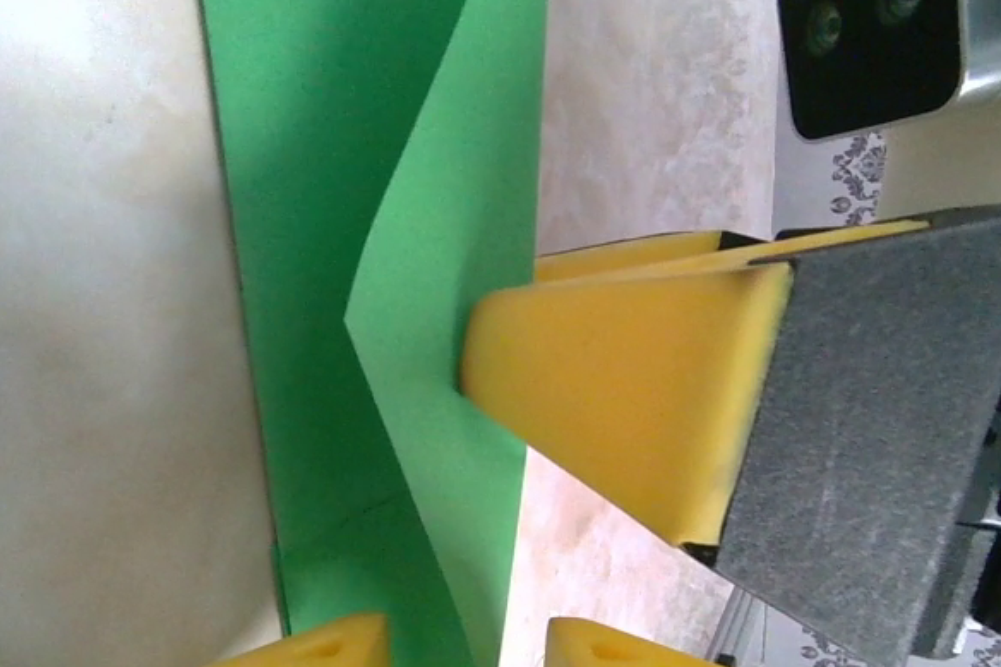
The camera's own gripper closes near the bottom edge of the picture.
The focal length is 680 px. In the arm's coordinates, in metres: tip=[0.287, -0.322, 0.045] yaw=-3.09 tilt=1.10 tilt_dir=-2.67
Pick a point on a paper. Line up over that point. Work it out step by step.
Paper: pixel (379, 110)
Where the gripper would land: (329, 614)
Offset right in the picture ≈ 0.008 m
Offset up in the picture ≈ 0.079 m
Picture right, in the arm's axes = (cos(yaw), sin(yaw)) = (cos(-3.09), sin(-3.09)) = (-0.999, -0.052)
Picture up, in the arm's axes = (-sin(yaw), cos(yaw)) = (0.052, -0.999)
Move = offset right × picture right + offset up × picture up = 0.008 × (-0.999, -0.052) + 0.079 × (0.052, -0.999) = (-0.004, -0.079) m
New position = tip + move = (0.287, -0.322) + (-0.004, -0.079) = (0.283, -0.401) m
Length of the move = √((-0.004)² + (-0.079)²) = 0.079 m
Lined up already (within 0.02 m)? 0.079 ≥ 0.02, so no
